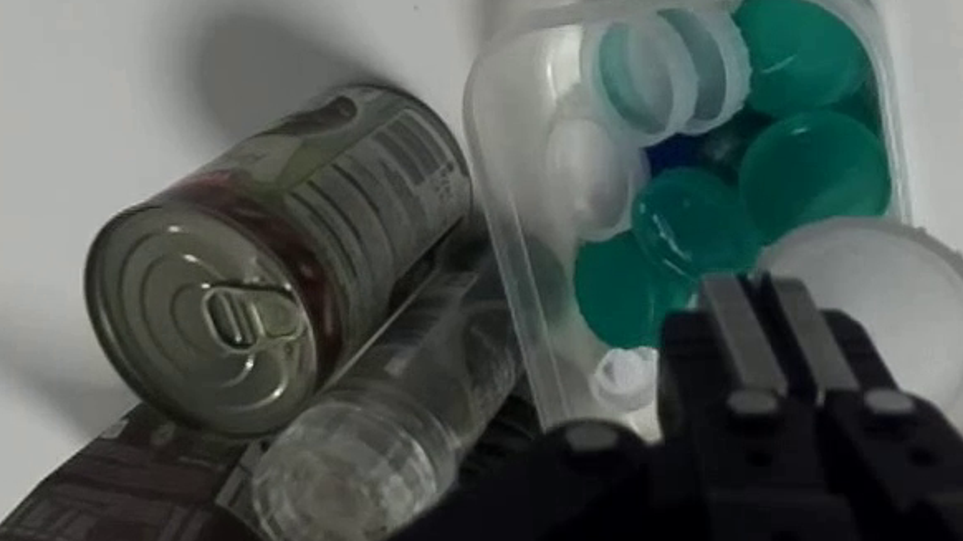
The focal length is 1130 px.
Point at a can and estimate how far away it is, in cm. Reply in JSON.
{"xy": [253, 272], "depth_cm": 30.0}
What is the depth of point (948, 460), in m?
0.118
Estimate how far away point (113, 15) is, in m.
0.415
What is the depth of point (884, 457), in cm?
11.8
